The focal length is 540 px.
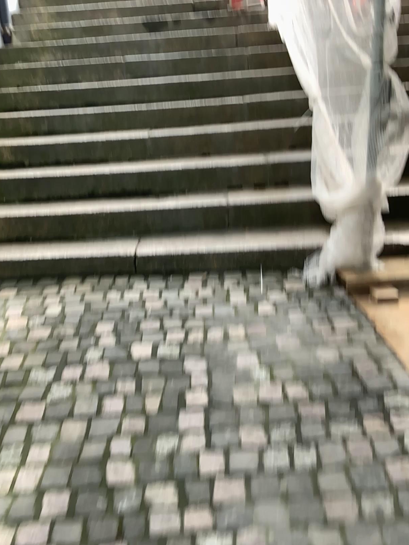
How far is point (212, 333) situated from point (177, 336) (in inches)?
6.1

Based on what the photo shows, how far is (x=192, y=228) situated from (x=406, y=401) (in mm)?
1622

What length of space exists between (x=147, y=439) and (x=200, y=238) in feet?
4.77

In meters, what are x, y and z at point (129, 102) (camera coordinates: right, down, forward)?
(-0.58, -1.32, 4.12)

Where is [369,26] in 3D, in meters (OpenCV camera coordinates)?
(0.73, -1.10, 2.39)

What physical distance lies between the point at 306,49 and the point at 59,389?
280cm

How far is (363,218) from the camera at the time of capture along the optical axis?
264 cm

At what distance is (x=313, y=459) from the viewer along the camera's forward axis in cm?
171

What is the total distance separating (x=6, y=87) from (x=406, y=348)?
3.63m

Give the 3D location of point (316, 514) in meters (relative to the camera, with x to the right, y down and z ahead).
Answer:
(0.32, 0.69, 1.54)

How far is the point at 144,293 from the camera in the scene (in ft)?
8.90

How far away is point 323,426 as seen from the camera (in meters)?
1.83

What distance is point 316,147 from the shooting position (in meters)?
3.38

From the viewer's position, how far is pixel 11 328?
2.48 metres

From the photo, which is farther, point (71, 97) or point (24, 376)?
point (71, 97)

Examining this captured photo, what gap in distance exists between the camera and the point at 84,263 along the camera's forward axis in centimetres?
299

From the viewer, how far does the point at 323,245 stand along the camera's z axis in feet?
9.20

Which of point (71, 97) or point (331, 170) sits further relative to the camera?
point (71, 97)

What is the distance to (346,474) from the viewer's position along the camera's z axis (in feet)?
5.44

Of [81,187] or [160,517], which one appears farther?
[81,187]

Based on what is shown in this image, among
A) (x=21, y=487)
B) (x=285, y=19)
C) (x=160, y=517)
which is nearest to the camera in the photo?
(x=160, y=517)

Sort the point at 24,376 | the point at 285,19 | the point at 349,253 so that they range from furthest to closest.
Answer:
the point at 285,19
the point at 349,253
the point at 24,376

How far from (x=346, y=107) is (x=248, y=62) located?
6.14ft
